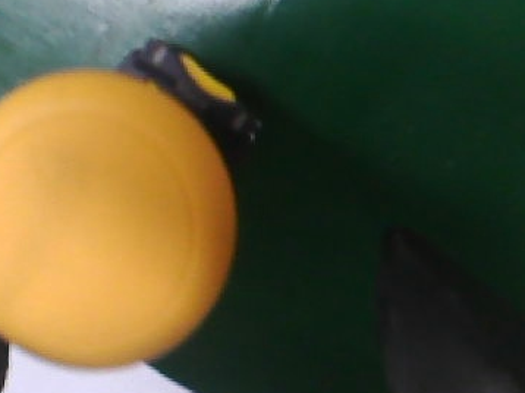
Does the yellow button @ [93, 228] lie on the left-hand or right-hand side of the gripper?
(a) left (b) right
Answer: a
